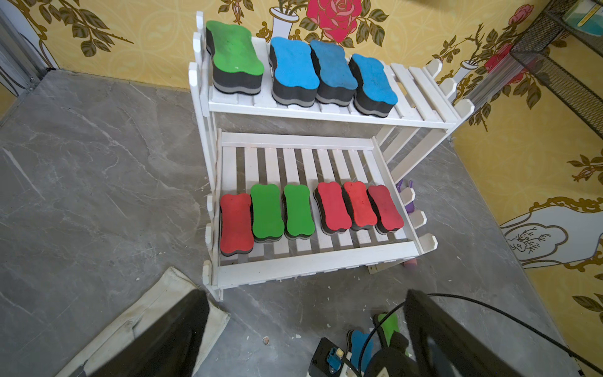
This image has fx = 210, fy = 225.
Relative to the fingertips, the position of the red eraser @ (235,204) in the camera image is higher.
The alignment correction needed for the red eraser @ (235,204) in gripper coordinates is 84 millimeters to the left and 53 millimeters down.
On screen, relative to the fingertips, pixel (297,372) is lower.
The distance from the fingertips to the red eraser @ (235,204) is 188 millimeters.
